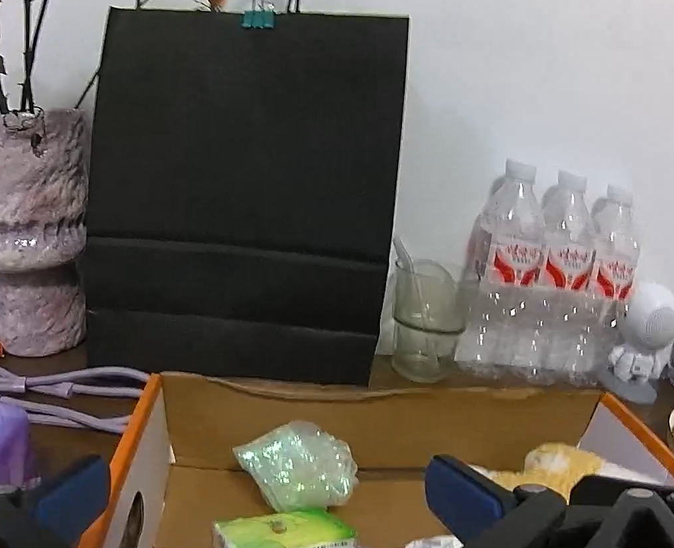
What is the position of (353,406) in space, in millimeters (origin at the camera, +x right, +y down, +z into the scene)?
(11, 82, 303)

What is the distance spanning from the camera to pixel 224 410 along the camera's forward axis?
11.72 inches

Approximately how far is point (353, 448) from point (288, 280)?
0.154 meters

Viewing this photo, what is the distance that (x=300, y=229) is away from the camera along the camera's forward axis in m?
0.399

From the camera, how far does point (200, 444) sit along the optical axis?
0.996ft

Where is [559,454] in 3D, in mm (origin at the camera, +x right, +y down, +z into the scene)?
(143, 106, 273)

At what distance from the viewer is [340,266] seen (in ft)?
1.329

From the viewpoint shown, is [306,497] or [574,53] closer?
[306,497]

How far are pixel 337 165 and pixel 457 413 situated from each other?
0.208 meters

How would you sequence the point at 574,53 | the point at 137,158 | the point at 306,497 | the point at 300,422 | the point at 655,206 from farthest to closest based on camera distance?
the point at 655,206 → the point at 574,53 → the point at 137,158 → the point at 300,422 → the point at 306,497

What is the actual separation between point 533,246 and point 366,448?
282 mm

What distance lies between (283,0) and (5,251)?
1.195 feet

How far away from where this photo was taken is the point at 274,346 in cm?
41.8

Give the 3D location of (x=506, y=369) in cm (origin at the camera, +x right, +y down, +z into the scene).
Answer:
(19.3, 10.2, 53.0)

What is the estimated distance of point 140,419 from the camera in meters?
0.237

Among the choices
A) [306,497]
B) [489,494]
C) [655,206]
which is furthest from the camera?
[655,206]

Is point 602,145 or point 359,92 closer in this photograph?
point 359,92

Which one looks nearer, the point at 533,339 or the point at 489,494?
the point at 489,494

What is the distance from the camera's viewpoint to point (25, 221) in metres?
0.378

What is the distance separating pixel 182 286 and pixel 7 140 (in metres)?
0.210

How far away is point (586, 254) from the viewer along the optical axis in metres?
0.479

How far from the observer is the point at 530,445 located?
325 millimetres

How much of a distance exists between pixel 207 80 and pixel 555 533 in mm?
386
